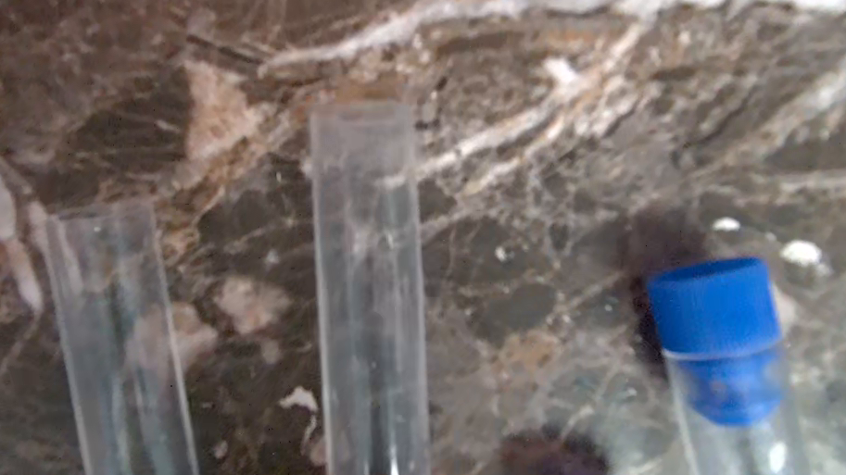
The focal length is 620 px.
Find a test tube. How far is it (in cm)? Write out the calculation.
Pixel: (360, 134)
Endpoints: (327, 454), (428, 449)
Apparent span = sqrt((428 - 327)^2 + (454 - 449)^2) = 101 px
Physical span: about 1.6 cm
Distance = focal length * physical span / apparent span = 620 * 1.6 / 101 = 9.8 cm
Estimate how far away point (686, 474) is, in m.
0.095
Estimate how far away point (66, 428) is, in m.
0.098
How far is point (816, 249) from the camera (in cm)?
9.6
